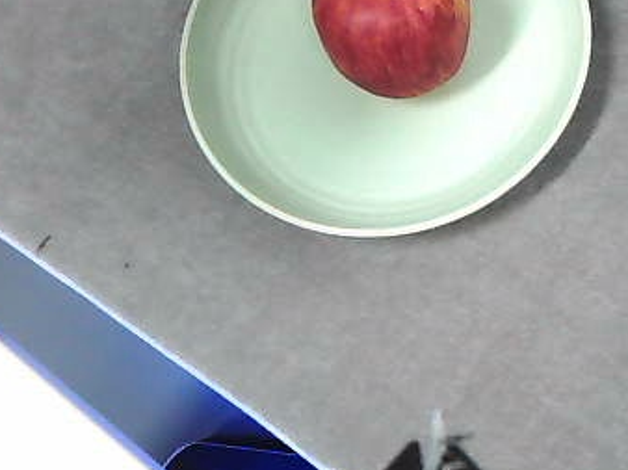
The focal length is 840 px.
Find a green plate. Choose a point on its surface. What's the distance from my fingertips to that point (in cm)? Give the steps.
Where the fingertips would meet: at (433, 463), depth: about 13.4 cm
Green plate: at (383, 156), depth: about 41.1 cm
Forward = object depth - fingertip depth = 41.1 - 13.4 = 27.7 cm
Right of the fingertips: about -2.5 cm
Down from the fingertips: about -9.7 cm
Straight-line distance = sqrt(forward^2 + right^2 + down^2) = sqrt(27.7^2 + (-2.5)^2 + (-9.7)^2) = 29.5 cm
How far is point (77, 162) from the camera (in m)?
0.435
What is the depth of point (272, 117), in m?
0.422
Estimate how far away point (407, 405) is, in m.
0.381
